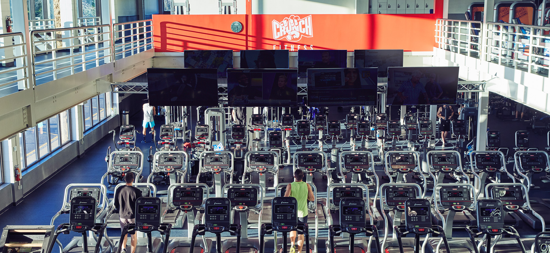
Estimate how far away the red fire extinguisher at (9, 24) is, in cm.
1068.8
